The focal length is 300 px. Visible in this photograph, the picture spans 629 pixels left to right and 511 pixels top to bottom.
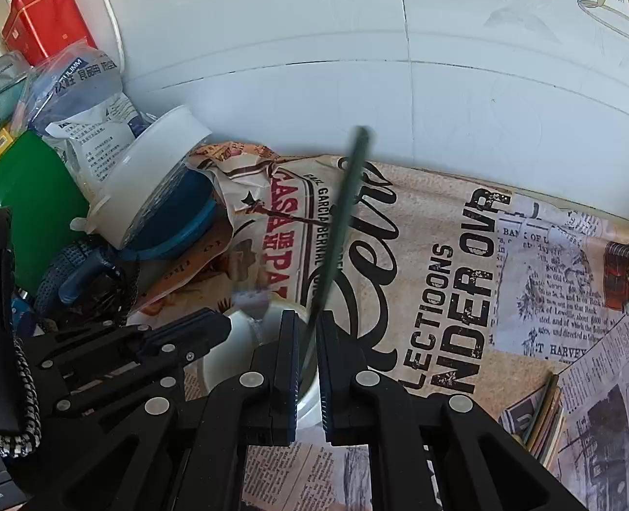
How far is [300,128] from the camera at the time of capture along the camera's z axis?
1.087 feet

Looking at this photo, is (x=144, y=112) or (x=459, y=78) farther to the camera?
(x=144, y=112)

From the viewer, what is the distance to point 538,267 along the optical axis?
26.3 centimetres

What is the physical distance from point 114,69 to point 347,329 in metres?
0.430

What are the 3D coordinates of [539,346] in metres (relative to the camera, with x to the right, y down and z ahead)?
(0.217, 0.089, 0.220)

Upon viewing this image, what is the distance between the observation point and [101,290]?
290 mm

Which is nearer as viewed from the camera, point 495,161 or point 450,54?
point 450,54

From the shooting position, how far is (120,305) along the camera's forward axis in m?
0.296

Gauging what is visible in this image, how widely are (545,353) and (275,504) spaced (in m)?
0.281

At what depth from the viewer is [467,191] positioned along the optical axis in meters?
0.269

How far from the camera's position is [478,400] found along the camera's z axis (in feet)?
0.694

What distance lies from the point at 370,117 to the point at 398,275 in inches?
6.52

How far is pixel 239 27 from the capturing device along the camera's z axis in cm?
23.6

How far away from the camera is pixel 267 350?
0.095 meters

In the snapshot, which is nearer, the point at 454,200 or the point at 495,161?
the point at 495,161

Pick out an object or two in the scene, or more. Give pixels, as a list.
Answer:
- red tin [42, 17]
- mug [237, 339]

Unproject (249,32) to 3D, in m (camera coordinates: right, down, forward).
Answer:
(-0.063, -0.227, 0.240)

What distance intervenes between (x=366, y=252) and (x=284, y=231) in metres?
0.105
